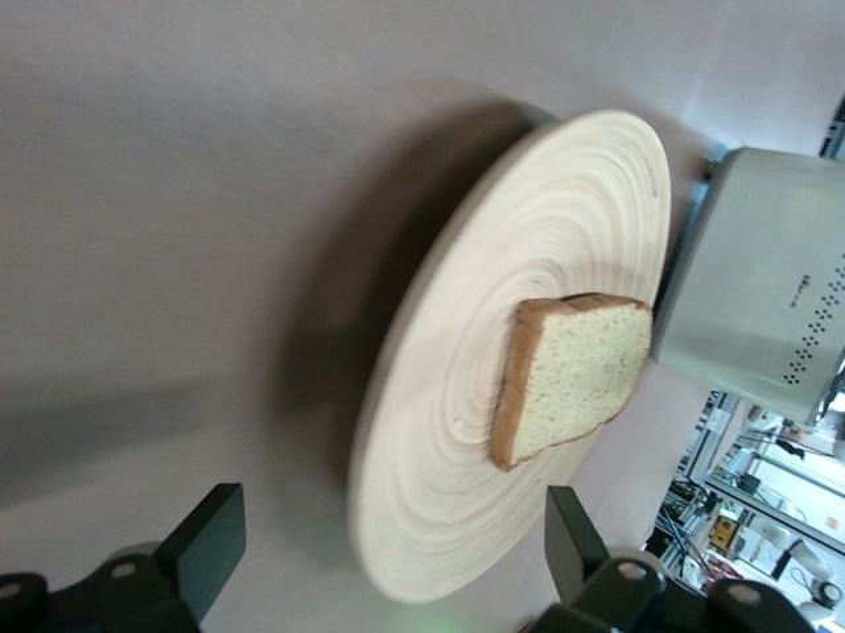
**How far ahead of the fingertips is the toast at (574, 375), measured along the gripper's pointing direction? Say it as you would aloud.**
Eighteen centimetres

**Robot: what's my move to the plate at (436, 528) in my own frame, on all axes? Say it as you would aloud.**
Right: two centimetres; down: seven centimetres; forward: twelve centimetres

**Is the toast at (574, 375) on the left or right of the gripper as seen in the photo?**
Right

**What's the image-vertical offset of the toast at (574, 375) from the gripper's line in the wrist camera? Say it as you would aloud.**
Up: one centimetre

